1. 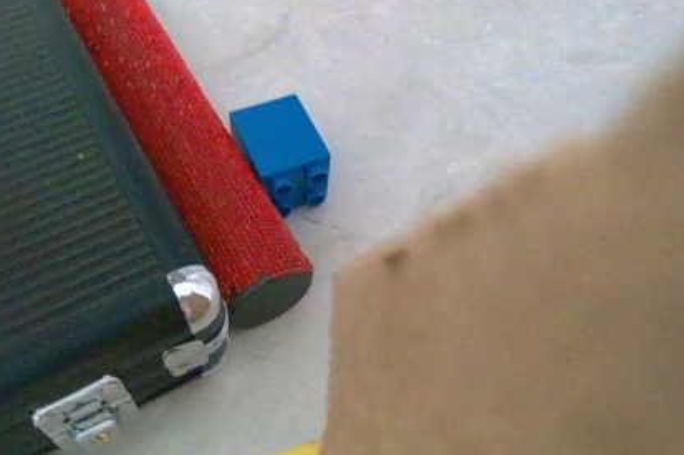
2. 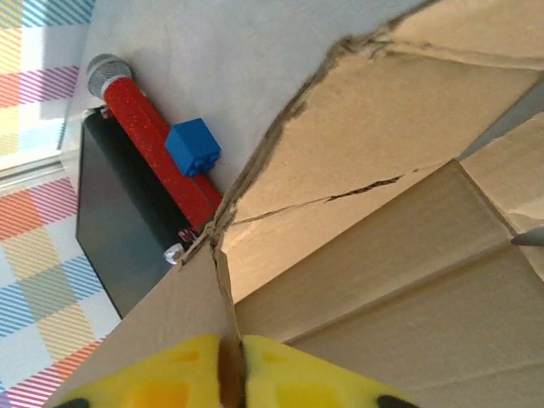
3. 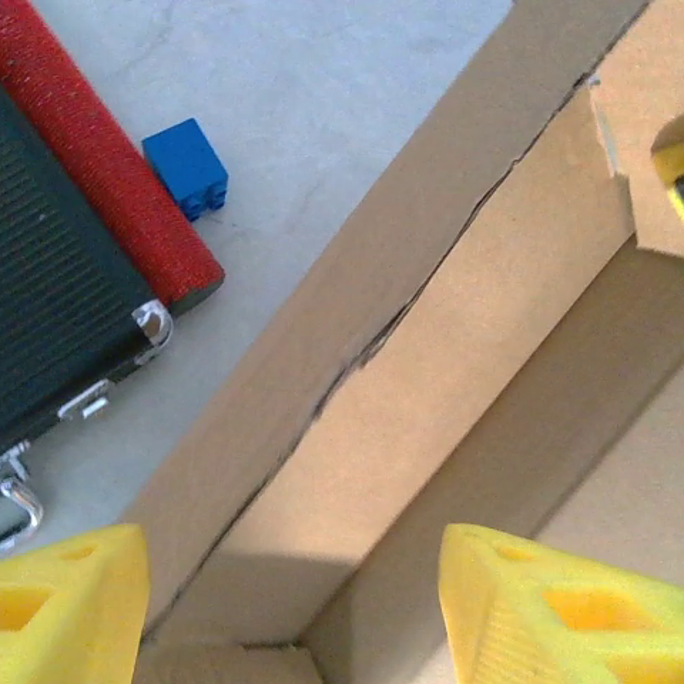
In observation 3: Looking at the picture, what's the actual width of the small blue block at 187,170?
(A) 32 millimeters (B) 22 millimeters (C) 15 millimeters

(A) 32 millimeters

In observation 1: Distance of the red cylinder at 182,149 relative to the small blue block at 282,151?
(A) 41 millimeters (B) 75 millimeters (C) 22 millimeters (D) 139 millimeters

(A) 41 millimeters

